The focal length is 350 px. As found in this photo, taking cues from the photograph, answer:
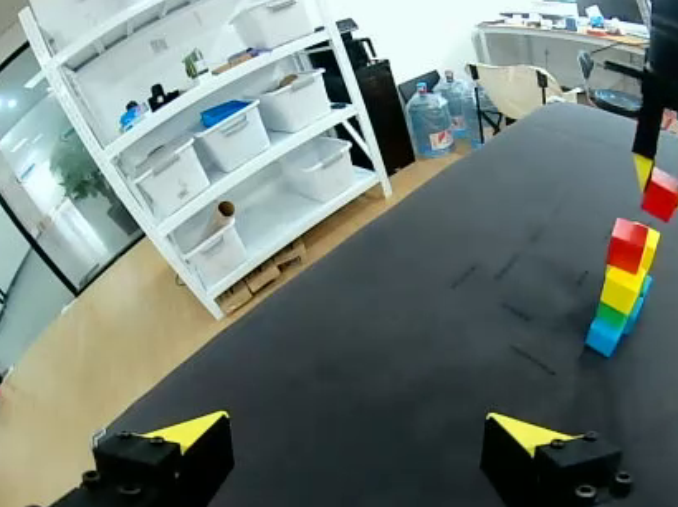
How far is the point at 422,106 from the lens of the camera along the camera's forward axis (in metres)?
1.98

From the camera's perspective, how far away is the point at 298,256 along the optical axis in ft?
5.72

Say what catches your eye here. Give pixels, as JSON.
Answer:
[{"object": "held red cube", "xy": [665, 197]}]

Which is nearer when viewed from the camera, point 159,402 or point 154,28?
point 159,402

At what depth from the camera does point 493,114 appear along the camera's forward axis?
1740mm

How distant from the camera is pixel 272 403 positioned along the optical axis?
13.38 inches

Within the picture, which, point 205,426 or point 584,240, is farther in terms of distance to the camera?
point 584,240

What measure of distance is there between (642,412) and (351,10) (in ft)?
7.60

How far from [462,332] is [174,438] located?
30.5 centimetres

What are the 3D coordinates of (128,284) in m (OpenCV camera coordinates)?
(-1.595, 0.196, 2.281)

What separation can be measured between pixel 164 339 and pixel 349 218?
1.21m

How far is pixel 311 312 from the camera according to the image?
0.42m

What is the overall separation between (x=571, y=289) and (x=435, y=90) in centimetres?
212.5

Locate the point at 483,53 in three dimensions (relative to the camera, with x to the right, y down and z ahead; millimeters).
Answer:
(1126, -1651, 2302)

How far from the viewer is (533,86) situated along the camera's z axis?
1.29 metres

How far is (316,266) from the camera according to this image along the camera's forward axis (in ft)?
1.59

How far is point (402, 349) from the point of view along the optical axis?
341 millimetres
